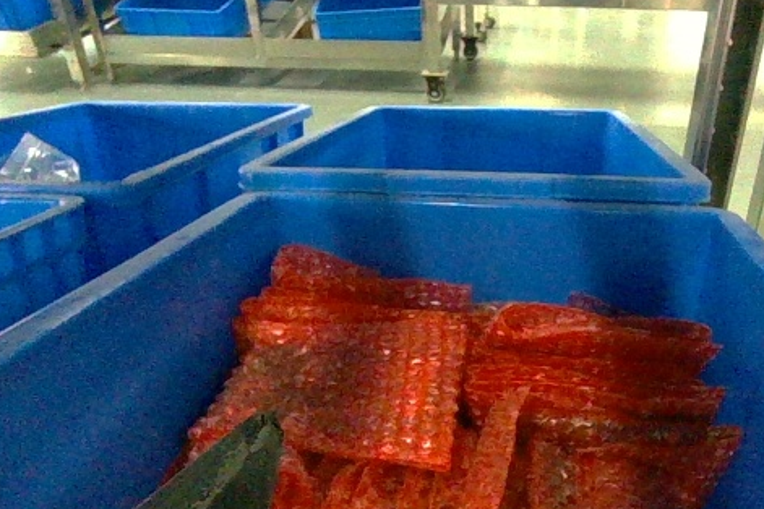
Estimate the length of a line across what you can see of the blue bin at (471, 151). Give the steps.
Real size: about 35.6 cm
Edge pixels: (285, 146), (681, 158)
Size in pixels = sqrt((681 - 285)^2 + (158 - 146)^2) = 396 px
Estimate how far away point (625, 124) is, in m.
0.79
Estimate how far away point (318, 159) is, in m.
0.64
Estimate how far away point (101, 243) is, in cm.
48.7
